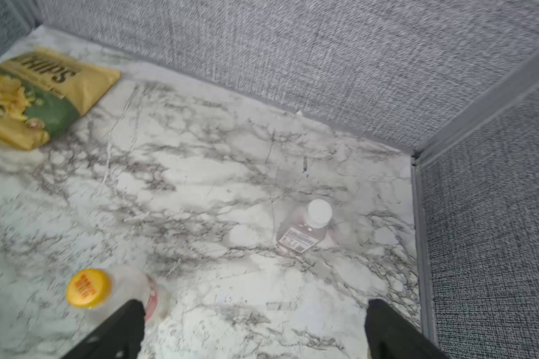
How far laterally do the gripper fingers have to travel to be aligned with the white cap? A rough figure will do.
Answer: right: 9 centimetres
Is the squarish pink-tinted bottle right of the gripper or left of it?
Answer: right
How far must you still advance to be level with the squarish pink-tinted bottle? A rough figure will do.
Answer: 25 centimetres
